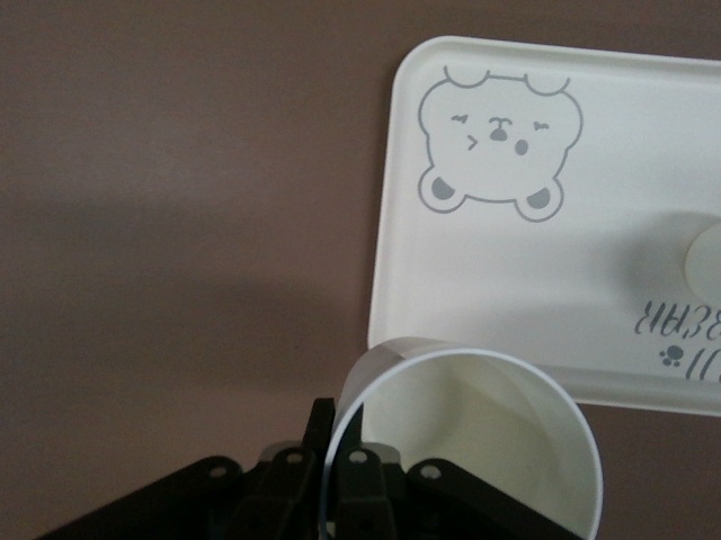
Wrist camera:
Say whether point (366, 117) is located less than 0.5 m from the camera that shot this. Answer yes or no.
Yes.

how far between point (138, 98) and point (95, 91)
Reply in plain English.
roughly 0.028 m

Say how far point (361, 423) is from point (288, 107). Reply in plain English.
They're about 0.211 m apart.

Check: point (613, 111) nearer than 0.2 m to camera? Answer yes or no.
No.

